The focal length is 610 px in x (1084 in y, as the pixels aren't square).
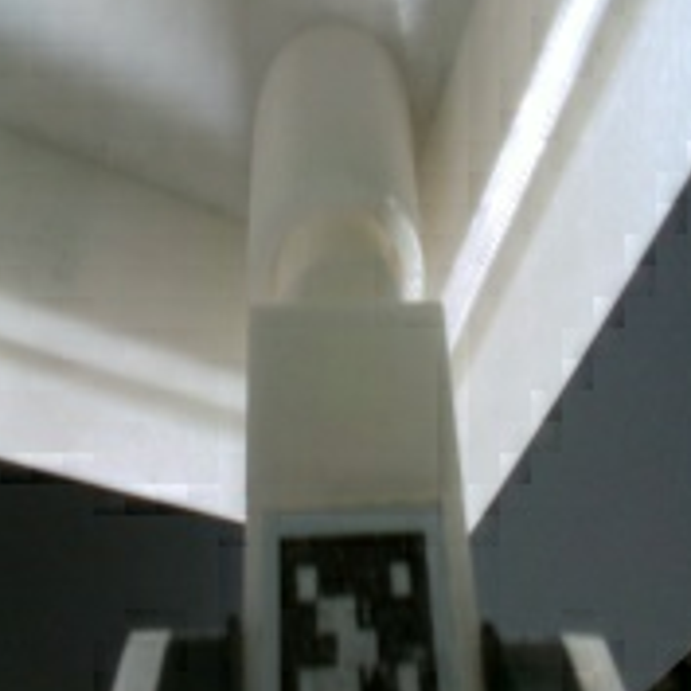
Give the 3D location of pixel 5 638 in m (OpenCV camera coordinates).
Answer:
(-0.130, 0.063, 0.231)

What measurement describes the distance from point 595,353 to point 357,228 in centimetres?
10.2

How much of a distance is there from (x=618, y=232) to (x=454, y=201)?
0.028m

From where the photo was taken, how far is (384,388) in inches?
3.09

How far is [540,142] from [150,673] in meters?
0.074

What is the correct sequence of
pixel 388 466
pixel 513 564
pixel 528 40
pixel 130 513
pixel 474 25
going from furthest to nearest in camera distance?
pixel 513 564 > pixel 130 513 > pixel 474 25 > pixel 528 40 > pixel 388 466

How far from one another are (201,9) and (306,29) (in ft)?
0.067

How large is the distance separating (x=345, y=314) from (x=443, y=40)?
5.7cm

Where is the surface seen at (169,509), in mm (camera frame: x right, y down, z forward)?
(-57, 30, 198)

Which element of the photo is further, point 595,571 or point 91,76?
point 595,571

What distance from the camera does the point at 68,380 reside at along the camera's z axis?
0.409 feet

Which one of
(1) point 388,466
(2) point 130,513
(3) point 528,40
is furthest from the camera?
(2) point 130,513

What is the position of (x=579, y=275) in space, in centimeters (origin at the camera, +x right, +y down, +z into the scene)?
(4.2, -0.7, 11.4)

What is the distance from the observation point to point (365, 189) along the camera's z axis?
100mm

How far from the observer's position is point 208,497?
0.145m

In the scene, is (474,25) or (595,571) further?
(595,571)

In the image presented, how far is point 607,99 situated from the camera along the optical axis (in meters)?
0.098

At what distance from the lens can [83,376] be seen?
0.407 ft

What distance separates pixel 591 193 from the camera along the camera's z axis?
106 millimetres

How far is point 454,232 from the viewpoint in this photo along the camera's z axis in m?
0.115

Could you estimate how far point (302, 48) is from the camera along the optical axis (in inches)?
4.71

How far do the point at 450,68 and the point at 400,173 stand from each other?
24 mm

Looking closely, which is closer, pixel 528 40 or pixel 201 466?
pixel 528 40
